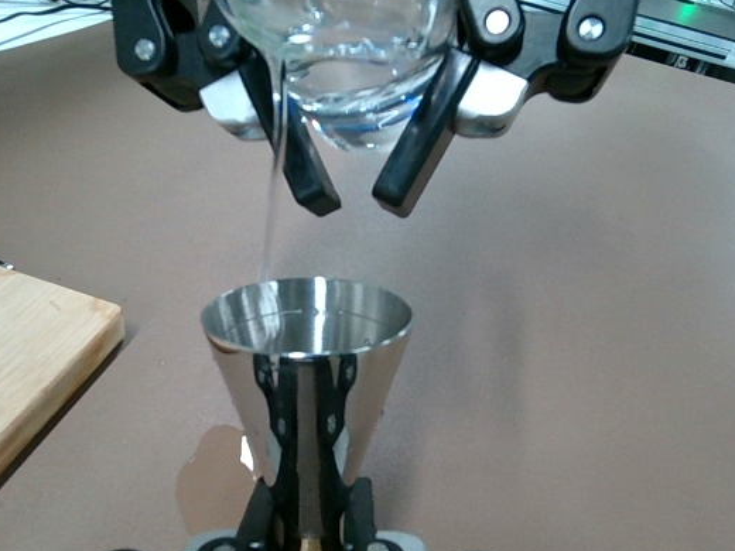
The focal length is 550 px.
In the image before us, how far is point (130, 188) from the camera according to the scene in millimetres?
355

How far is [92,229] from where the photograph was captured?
1.025 feet

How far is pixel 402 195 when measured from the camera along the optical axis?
152 mm

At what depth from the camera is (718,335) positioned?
1.180 feet

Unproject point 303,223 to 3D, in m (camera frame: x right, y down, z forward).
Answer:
(-0.043, -0.034, 0.364)

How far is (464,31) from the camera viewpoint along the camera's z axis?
14.8 centimetres

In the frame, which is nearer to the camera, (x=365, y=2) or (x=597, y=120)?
(x=365, y=2)

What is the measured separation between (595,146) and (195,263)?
1.554ft

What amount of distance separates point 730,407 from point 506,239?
0.564 ft

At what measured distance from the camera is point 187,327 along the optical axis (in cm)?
26.8

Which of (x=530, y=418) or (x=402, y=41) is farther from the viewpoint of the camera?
(x=530, y=418)

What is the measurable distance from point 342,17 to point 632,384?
0.258 m

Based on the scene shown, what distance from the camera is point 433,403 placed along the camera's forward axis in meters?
0.262

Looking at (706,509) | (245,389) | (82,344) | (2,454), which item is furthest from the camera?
(706,509)

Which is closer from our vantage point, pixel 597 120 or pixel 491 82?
pixel 491 82

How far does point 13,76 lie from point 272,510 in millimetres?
473

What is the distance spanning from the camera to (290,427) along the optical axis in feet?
0.349

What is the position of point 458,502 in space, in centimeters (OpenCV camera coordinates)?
(3.7, 9.3, 22.2)

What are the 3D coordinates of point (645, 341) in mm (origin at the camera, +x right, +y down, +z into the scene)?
(170, 41, 338)

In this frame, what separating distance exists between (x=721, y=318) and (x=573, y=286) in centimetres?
10.6

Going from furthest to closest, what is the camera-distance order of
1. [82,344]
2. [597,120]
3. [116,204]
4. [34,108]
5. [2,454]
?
[597,120]
[34,108]
[116,204]
[82,344]
[2,454]

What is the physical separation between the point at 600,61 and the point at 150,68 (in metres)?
0.120

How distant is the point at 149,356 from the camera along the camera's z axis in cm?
24.8
